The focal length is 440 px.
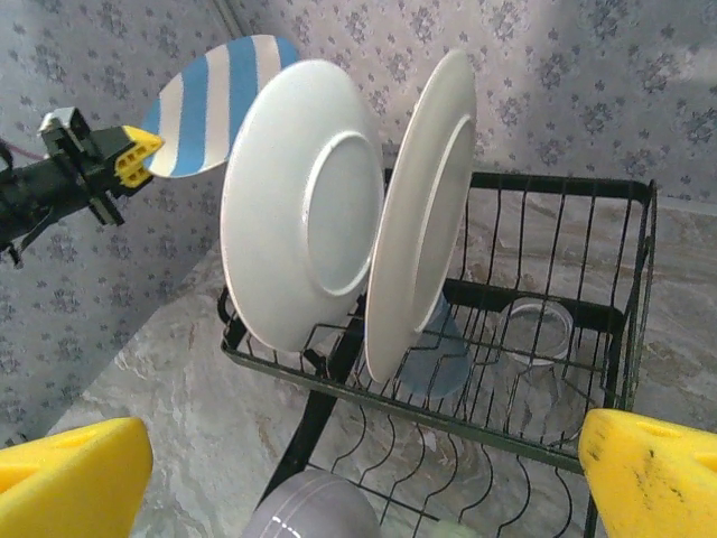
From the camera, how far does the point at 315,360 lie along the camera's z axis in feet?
1.480

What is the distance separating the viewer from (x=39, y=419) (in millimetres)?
707

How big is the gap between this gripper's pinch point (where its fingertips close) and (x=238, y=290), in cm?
16.5

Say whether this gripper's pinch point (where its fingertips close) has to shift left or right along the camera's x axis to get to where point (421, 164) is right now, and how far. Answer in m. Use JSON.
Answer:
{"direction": "right", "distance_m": 0.027}

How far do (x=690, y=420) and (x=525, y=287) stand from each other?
0.713 ft

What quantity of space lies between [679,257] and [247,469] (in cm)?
58.4

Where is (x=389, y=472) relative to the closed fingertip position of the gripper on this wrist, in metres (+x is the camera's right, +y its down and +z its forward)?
(0.031, 0.186, 0.382)

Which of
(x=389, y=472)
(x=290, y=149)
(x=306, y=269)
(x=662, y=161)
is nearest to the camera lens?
(x=290, y=149)

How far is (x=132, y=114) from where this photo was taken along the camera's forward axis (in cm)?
69.8

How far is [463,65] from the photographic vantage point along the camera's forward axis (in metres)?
0.230

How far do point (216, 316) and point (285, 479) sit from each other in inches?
13.05

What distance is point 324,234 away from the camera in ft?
0.915

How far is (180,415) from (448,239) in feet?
1.596

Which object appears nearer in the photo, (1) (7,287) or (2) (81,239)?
(1) (7,287)

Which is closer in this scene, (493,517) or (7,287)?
(493,517)

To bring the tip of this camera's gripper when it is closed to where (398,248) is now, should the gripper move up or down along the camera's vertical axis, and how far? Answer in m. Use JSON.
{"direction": "up", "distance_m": 0.045}

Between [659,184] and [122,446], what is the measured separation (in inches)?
27.60

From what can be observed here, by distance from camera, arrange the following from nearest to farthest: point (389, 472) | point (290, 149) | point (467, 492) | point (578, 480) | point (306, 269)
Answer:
point (290, 149)
point (306, 269)
point (578, 480)
point (467, 492)
point (389, 472)

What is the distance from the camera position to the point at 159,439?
59.2 centimetres

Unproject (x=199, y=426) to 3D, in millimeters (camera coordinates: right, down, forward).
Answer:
(-216, 211, 586)

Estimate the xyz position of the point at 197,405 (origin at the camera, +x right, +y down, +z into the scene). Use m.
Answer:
(-0.226, 0.189, 0.607)

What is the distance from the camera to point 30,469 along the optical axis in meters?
0.070

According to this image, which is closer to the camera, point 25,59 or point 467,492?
point 467,492

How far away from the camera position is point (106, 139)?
1.448 ft

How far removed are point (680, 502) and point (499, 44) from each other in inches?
24.05

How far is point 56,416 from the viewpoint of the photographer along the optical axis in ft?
2.385

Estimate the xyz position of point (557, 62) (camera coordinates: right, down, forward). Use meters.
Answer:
(0.247, -0.259, 0.543)
